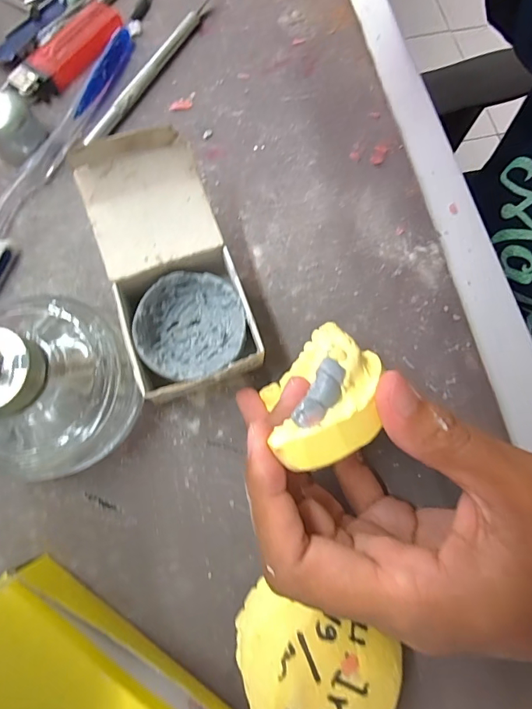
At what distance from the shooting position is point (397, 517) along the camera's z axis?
0.578ft

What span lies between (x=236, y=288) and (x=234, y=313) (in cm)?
1.2

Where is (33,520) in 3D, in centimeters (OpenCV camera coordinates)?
(-10.5, 7.3, 19.0)

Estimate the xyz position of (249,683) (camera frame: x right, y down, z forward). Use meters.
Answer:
(-0.007, 0.119, 0.163)

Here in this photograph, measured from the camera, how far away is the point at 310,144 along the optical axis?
0.768 feet

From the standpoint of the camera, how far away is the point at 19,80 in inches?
8.69

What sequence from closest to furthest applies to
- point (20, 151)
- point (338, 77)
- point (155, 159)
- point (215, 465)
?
point (155, 159), point (215, 465), point (20, 151), point (338, 77)

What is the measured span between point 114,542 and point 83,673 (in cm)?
4.8

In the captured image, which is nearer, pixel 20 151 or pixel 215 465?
pixel 215 465

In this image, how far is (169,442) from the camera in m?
0.199

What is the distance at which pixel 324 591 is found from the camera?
0.125 metres

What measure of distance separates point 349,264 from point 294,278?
31 mm

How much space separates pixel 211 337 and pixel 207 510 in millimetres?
79

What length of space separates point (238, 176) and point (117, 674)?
23.1 cm

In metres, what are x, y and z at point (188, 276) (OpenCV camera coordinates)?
(-0.037, -0.039, 0.191)

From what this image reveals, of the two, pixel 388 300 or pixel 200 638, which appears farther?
pixel 388 300

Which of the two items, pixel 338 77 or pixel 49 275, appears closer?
pixel 49 275

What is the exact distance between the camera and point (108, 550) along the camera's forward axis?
19.1cm

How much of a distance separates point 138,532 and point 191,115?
0.229 metres

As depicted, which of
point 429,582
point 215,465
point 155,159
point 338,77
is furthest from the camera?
point 338,77

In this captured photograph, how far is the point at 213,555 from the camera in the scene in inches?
7.54

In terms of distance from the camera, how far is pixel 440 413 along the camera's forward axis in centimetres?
14.0

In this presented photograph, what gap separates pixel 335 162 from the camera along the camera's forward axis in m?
0.232
